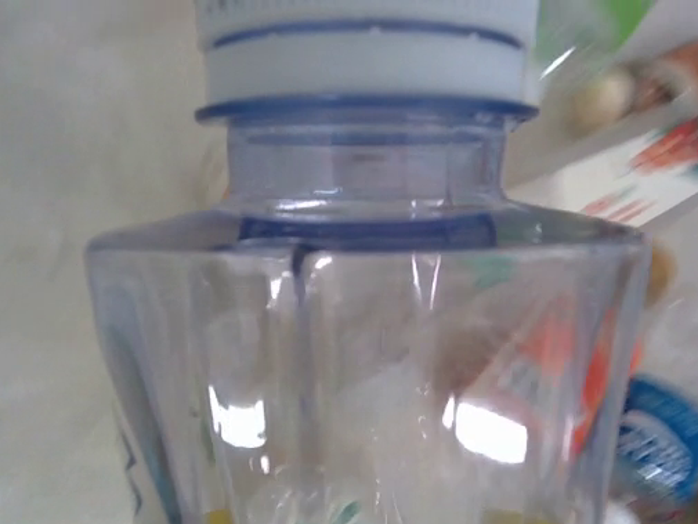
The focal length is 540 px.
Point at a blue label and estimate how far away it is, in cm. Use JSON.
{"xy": [666, 434], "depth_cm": 27.2}
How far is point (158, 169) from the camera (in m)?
0.235
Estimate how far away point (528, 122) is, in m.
0.327
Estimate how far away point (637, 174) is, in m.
0.266
